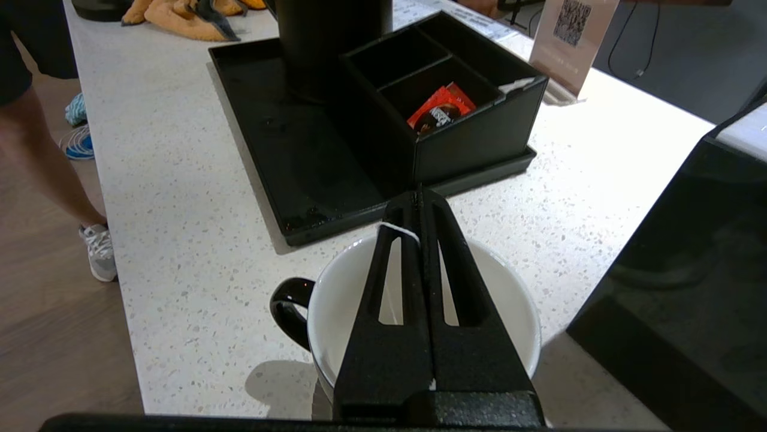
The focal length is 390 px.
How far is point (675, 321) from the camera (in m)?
0.185
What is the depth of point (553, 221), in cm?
32.2
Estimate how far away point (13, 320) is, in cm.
124.7
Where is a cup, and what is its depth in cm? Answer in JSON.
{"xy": [331, 296], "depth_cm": 16.0}
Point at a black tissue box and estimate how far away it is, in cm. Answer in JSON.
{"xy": [435, 54], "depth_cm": 37.3}
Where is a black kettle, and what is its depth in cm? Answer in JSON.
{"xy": [326, 27], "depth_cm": 38.3}
